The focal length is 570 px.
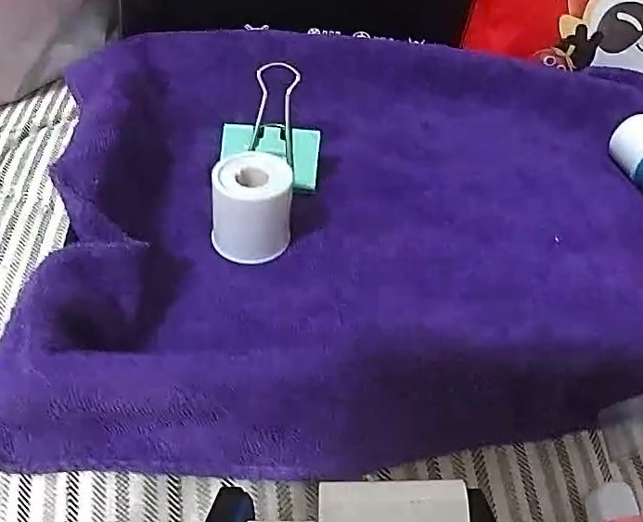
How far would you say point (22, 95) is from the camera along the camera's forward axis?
290 millimetres

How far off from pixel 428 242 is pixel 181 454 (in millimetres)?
131

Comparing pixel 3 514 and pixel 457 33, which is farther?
pixel 457 33

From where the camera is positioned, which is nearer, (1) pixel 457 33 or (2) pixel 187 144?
(2) pixel 187 144

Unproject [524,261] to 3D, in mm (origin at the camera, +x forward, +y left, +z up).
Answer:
(231, -85, 1)

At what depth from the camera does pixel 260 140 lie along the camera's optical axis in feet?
0.777

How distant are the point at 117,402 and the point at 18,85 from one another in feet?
0.766

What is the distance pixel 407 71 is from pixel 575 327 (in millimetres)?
165

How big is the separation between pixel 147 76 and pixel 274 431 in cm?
18.7

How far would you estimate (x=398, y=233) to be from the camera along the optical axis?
0.760 ft

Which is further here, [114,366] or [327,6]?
[327,6]

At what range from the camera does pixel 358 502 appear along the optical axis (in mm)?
96

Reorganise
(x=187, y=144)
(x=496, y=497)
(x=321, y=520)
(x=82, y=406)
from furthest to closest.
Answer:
(x=187, y=144) > (x=496, y=497) > (x=82, y=406) > (x=321, y=520)

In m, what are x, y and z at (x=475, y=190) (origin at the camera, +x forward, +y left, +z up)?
(0.261, -0.072, 0.035)

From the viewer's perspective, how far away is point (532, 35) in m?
0.317

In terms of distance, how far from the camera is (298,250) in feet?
0.714

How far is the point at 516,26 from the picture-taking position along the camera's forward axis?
12.39 inches

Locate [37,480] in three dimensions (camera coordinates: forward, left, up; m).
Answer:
(0.147, 0.087, -0.063)

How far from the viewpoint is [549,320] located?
209 mm

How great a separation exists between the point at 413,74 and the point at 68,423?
0.801 ft

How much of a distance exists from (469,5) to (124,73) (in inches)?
8.16

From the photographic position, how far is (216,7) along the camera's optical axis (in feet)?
1.009

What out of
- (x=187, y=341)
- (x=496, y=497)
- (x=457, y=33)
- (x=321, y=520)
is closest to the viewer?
(x=321, y=520)
